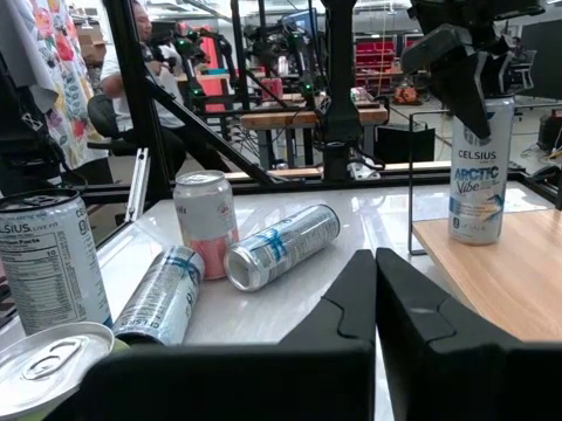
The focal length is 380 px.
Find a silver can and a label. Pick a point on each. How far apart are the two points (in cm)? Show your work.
Silver can: pixel (153, 317), depth ≈ 30.9 cm
Label: pixel (481, 153), depth ≈ 37.2 cm
Offset across the image ≈ 32.2 cm
Depth offset = 37.2 − 30.9 = 6.3 cm
Straight-line distance = √(offset across the image² + depth offset²) = √(32.2² + 6.3²) = 32.8 cm
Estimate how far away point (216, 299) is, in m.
0.427
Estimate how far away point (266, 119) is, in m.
1.706
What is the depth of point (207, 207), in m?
0.424
